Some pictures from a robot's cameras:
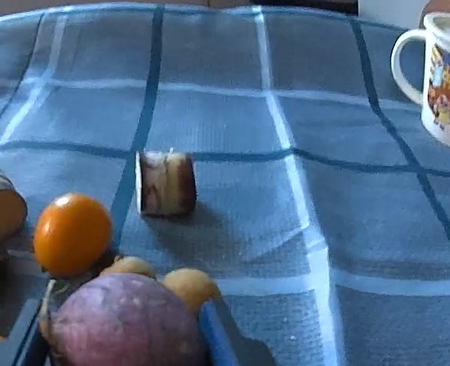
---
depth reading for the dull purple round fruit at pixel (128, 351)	8.5 cm
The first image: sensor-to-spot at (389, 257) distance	19.3 cm
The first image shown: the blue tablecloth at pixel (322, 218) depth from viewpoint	20.5 cm
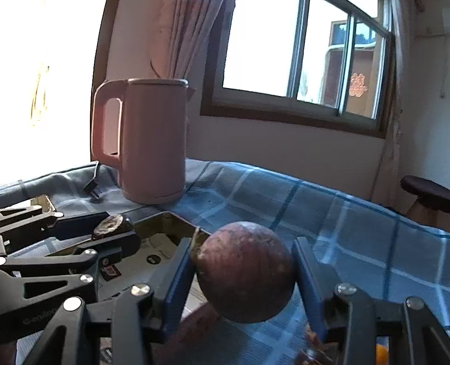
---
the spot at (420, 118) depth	180.6 cm
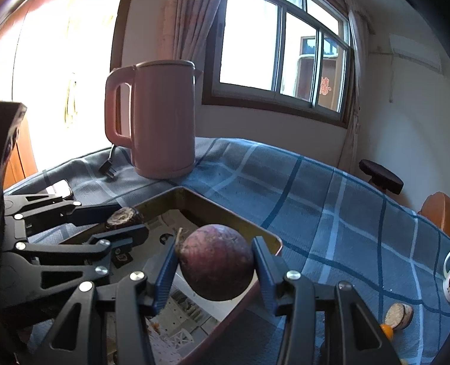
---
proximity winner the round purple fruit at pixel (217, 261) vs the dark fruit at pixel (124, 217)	the round purple fruit
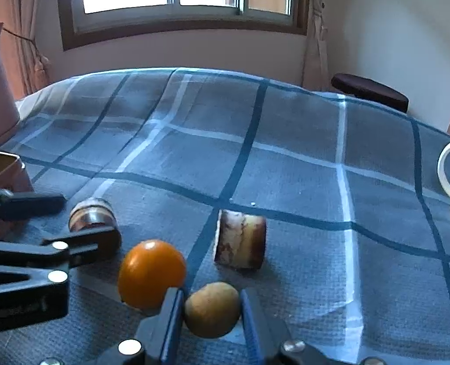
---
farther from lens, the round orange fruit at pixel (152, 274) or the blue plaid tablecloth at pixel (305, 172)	the blue plaid tablecloth
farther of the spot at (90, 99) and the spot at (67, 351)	the spot at (90, 99)
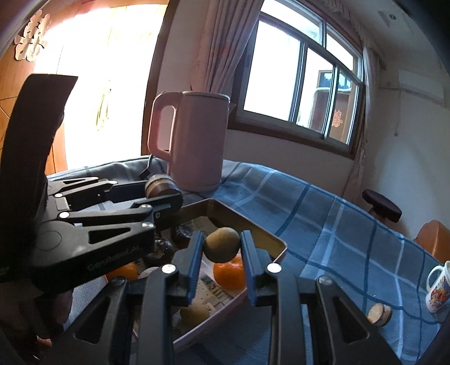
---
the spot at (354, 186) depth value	182.0 cm
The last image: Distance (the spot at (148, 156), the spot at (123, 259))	46.6 cm
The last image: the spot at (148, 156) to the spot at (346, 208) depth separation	16.2 cm
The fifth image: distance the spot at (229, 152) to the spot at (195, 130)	88.0 cm
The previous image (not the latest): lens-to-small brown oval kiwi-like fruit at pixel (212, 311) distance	10.1 cm
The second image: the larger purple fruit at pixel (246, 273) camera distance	9.1 cm
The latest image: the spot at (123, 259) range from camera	7.6 cm
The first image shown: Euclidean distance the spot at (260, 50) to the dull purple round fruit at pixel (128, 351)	32.3 cm
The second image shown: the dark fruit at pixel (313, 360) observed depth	14.0 cm
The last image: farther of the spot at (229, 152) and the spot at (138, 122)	the spot at (229, 152)
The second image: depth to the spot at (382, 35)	159.9 cm
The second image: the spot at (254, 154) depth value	142.2 cm
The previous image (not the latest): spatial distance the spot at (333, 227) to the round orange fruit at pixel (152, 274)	13.9 cm
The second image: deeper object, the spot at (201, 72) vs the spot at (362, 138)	the spot at (362, 138)
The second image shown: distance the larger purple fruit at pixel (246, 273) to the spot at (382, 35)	255.0 cm
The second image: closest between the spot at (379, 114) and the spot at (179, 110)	the spot at (179, 110)
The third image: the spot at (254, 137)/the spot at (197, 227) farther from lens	the spot at (254, 137)
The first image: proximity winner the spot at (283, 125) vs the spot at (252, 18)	the spot at (283, 125)
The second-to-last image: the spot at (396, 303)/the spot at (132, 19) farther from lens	the spot at (132, 19)
